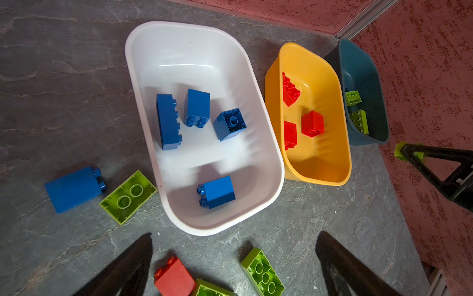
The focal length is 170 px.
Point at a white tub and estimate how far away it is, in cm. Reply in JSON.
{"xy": [179, 57], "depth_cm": 25.8}
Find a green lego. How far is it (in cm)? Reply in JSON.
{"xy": [122, 202], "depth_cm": 18.8}
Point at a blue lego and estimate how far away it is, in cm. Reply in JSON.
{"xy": [76, 187], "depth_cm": 17.5}
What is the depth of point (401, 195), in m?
0.53
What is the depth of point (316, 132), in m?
0.35
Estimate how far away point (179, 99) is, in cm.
25.9
